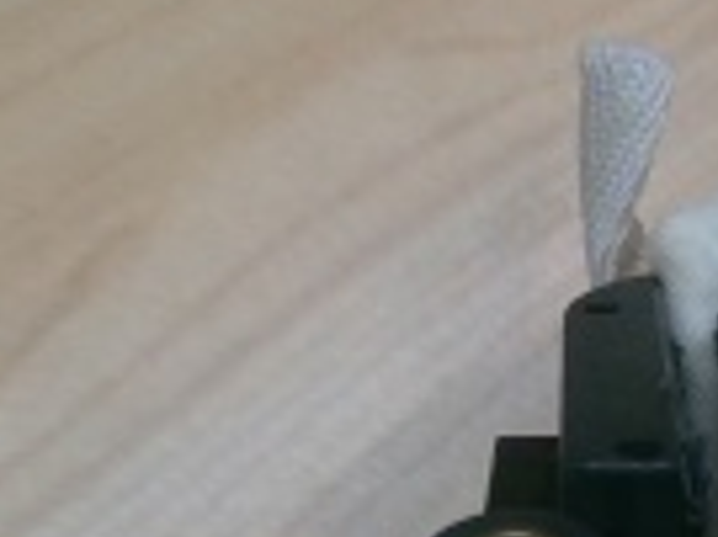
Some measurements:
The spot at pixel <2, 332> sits 6.0 in from the camera.
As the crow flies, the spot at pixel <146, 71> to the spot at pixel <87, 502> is 2.4 in.
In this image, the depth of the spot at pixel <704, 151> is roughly 6.0 in.
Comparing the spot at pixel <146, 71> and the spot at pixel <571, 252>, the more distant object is the spot at pixel <146, 71>.
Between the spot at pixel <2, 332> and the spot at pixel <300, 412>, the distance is 1.5 in.
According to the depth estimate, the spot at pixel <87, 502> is 5.5 in from the camera.
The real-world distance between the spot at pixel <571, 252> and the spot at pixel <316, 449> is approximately 1.6 in.
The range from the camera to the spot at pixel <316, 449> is 5.4 in.
